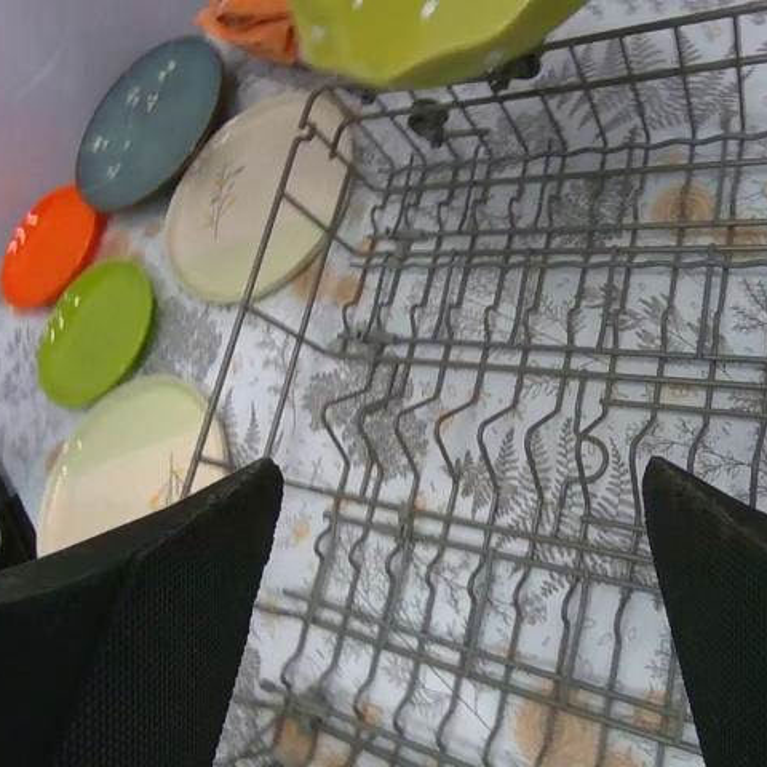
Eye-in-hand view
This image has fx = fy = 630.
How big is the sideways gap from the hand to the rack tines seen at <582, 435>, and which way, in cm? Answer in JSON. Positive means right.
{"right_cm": 7.0}
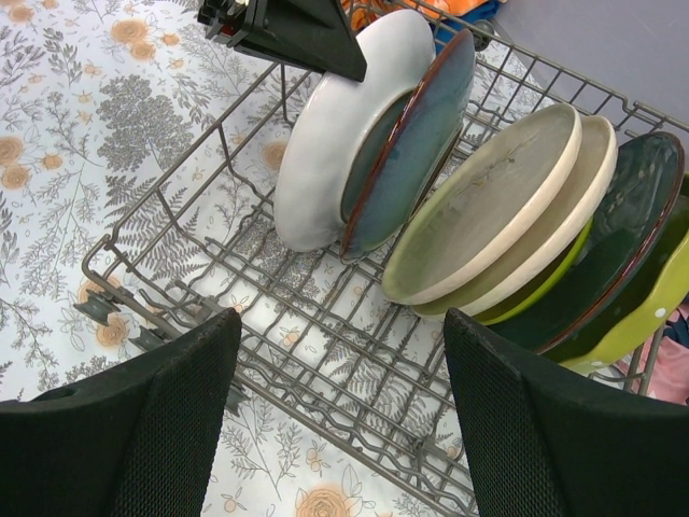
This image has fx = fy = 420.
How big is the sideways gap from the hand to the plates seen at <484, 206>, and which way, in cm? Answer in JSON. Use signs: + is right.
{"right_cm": 11.1}
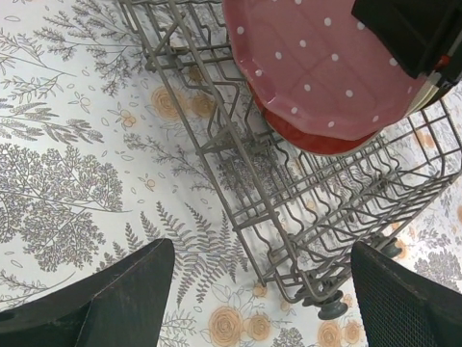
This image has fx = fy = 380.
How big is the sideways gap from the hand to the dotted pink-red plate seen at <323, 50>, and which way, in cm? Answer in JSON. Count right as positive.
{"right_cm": 5.3}
